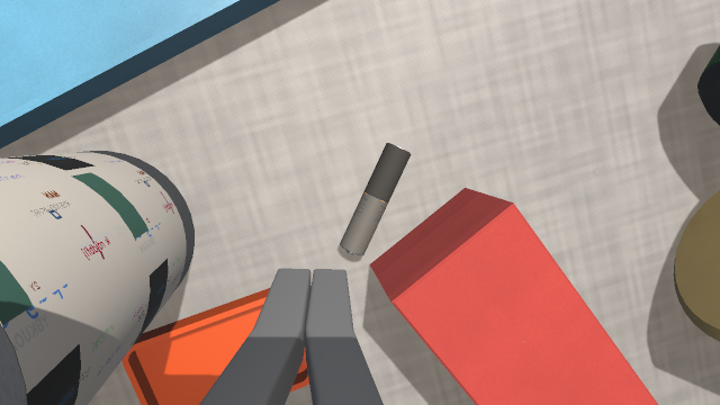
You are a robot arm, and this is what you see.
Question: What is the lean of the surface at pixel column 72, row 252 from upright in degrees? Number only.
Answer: 0

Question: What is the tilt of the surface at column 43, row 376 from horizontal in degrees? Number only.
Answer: 90

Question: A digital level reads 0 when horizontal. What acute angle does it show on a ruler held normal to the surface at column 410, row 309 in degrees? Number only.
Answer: 89

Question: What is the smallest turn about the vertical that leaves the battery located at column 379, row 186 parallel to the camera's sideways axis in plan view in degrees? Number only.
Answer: 65

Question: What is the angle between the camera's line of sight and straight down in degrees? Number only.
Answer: 11

